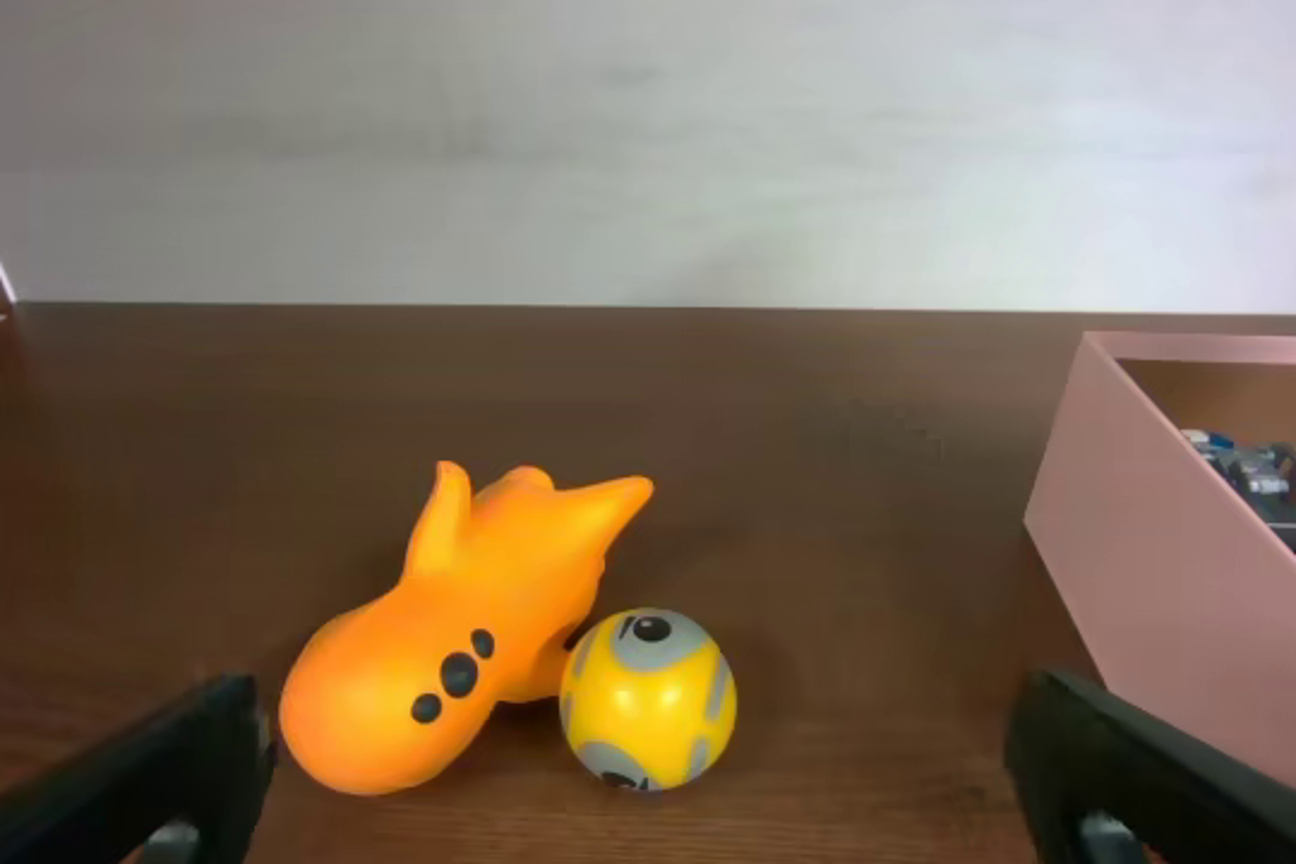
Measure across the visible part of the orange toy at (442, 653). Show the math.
Real span: about 12.8 cm
Edge pixels: (341, 791), (562, 492)
Apparent span = sqrt((562 - 341)^2 + (791 - 492)^2) = 372 px
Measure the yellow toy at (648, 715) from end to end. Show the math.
Real span: about 5.6 cm
Edge pixels: (648, 610), (648, 790)
Apparent span = 790 - 610 = 180 px
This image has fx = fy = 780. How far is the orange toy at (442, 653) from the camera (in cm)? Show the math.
Distance from the camera = focal length * real span / apparent span = 780 * 12.8 / 372 = 26.8 cm
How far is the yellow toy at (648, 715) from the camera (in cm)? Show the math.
Distance from the camera = focal length * real span / apparent span = 780 * 5.6 / 180 = 24.3 cm
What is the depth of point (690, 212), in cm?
57.8
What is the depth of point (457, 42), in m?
0.522
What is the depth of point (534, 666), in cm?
28.1
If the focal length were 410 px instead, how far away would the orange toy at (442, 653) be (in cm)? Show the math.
Distance from the camera = focal length * real span / apparent span = 410 * 12.8 / 372 = 14.1 cm
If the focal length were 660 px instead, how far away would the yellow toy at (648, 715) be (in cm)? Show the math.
Distance from the camera = focal length * real span / apparent span = 660 * 5.6 / 180 = 20.5 cm
